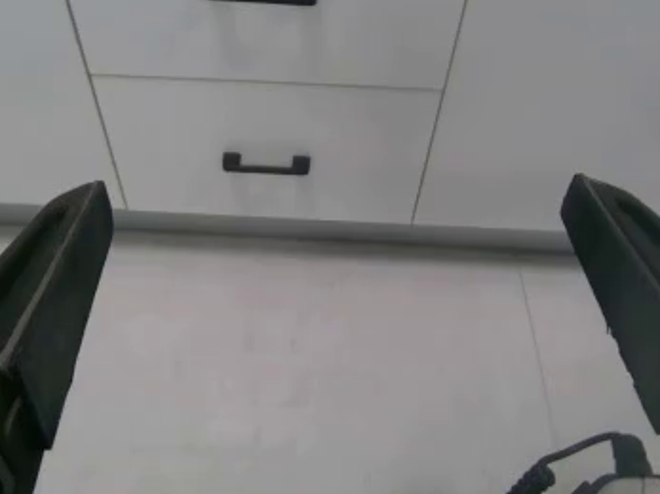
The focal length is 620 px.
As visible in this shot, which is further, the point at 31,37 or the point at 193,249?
the point at 193,249

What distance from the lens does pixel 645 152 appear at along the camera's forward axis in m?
0.74

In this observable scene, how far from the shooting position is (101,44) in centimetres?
60.9

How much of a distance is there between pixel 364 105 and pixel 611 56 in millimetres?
252

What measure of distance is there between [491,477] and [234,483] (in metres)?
0.30

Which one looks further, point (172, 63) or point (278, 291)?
point (278, 291)

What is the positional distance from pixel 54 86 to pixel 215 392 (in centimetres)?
40.7

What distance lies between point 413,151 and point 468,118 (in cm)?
7.3

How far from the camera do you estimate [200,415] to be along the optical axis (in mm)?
756

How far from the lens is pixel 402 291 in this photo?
886mm

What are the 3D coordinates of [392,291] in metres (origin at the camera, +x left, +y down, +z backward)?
(-0.086, 0.063, -0.885)

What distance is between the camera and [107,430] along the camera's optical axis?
28.91 inches

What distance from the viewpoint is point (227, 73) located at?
639 millimetres

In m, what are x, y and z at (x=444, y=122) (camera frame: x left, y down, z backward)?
(-0.125, -0.138, -0.697)

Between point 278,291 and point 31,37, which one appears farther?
point 278,291

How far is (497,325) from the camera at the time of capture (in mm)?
865

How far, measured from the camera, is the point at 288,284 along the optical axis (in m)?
0.88

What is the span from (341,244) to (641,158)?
0.41 metres

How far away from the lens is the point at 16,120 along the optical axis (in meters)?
0.68

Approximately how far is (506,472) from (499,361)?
14.2cm

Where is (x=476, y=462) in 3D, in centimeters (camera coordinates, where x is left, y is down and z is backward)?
(-17.1, 25.5, -75.0)
